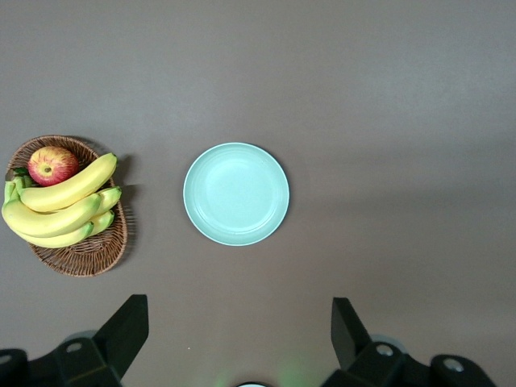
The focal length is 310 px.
[request] Can you estimate how wide the plate near x=235, y=189 actually is, in cm?
[reply] 19.9 cm
